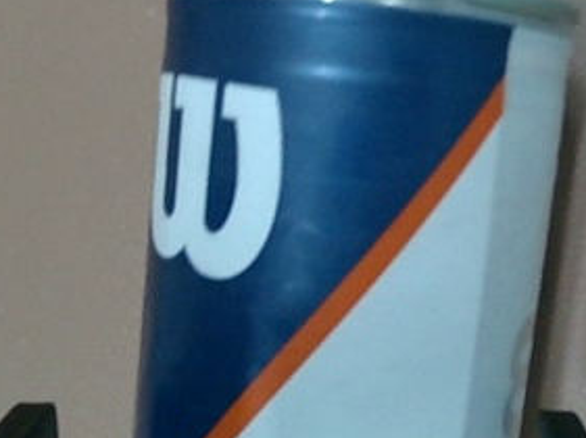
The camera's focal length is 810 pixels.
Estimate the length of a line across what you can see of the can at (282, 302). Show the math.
Actual size ≈ 6.4 cm
Endpoints: (147, 292), (530, 323)
Size in the image = √((530 - 147)² + (323 - 292)²) = 384 px
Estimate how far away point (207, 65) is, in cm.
12.6
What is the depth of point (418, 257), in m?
0.120
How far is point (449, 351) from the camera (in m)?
0.123
